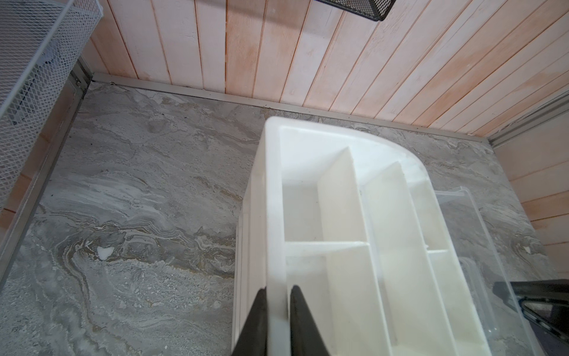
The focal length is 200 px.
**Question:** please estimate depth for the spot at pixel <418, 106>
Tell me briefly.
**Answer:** The spot at pixel <418, 106> sits 55 centimetres from the camera.

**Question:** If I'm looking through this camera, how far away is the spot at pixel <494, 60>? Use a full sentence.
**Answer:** From the lens, the spot at pixel <494, 60> is about 45 centimetres away.

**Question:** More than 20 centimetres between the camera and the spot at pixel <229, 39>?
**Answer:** Yes

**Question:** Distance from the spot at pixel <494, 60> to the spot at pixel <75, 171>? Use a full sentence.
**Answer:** Measured in 3D, the distance from the spot at pixel <75, 171> to the spot at pixel <494, 60> is 86 centimetres.

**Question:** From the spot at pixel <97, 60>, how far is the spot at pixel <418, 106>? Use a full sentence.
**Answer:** The spot at pixel <97, 60> and the spot at pixel <418, 106> sit about 76 centimetres from each other.

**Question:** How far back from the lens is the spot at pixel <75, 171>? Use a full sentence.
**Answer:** Along the camera's viewing axis, the spot at pixel <75, 171> is 32 centimetres out.

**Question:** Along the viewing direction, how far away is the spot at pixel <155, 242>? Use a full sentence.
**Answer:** Relative to the camera, the spot at pixel <155, 242> sits at a depth of 31 centimetres.

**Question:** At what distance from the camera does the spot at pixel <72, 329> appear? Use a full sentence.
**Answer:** The z-distance from the camera to the spot at pixel <72, 329> is 25 centimetres.

